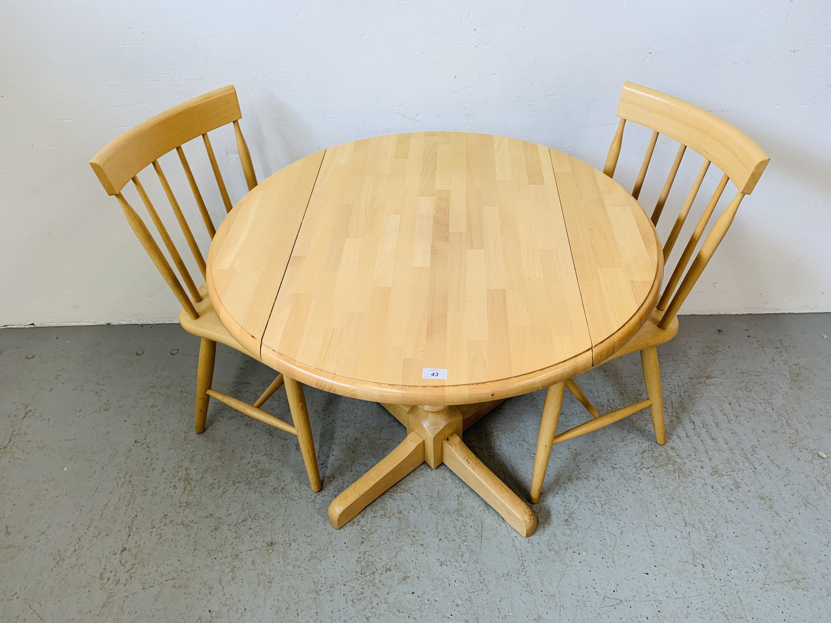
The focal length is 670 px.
[request] How long is the chair spindle located at column 693, row 242 physically? Reply in plain English.
[reply] The object referred to as the chair spindle located at column 693, row 242 is roughly 1.2 ft long.
[request] How long is the beech wood chair located at column 663, row 317 physically? Reply in plain English.
[reply] The object referred to as the beech wood chair located at column 663, row 317 is roughly 3.1 ft long.
[request] How long is the wooden table top located at column 436, row 268 physically? Reply in plain English.
[reply] The object referred to as the wooden table top located at column 436, row 268 is roughly 2.9 ft long.
[request] Am I right that the chair spindle located at column 693, row 242 is wider than 0.1 ft? True or false?
[reply] false
